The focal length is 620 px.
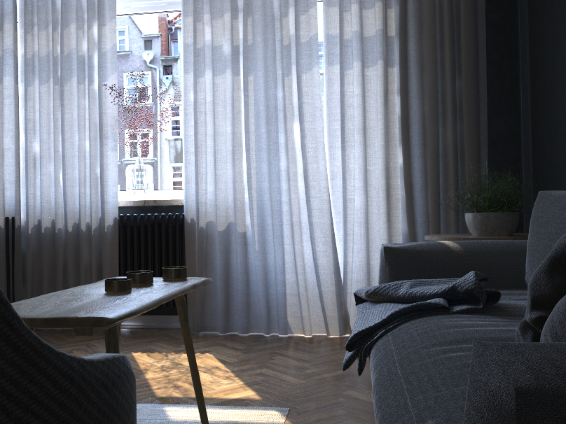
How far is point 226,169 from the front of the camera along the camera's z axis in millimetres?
3817

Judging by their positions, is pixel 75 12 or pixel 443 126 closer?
pixel 443 126

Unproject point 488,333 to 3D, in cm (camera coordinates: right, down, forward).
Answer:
(51, 30, 157)

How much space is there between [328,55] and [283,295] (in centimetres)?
147

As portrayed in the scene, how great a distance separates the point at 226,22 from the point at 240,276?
1574 millimetres

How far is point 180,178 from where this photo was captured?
426 cm

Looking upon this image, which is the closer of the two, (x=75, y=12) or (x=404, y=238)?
(x=404, y=238)

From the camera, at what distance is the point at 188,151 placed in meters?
3.85

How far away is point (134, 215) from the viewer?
3.92 metres

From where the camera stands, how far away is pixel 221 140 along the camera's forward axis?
3.80 meters

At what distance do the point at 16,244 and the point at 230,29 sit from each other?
1954mm

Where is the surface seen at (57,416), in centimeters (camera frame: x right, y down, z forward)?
(-21, 19, 56)

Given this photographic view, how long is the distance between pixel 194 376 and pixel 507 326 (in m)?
0.87

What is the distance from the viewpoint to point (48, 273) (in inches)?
155

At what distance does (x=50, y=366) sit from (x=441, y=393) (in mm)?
795

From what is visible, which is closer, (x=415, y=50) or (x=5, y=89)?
(x=415, y=50)

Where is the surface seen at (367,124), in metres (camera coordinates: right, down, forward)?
(0.50, -0.52, 3.69)

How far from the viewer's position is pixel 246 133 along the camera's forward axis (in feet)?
12.3

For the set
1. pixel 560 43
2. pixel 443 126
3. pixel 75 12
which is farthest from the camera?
pixel 75 12

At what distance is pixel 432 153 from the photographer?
3.64m

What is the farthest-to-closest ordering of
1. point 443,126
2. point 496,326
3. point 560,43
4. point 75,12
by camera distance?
1. point 75,12
2. point 443,126
3. point 560,43
4. point 496,326

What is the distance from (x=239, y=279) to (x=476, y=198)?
1.51 m

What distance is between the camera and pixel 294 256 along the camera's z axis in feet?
12.2
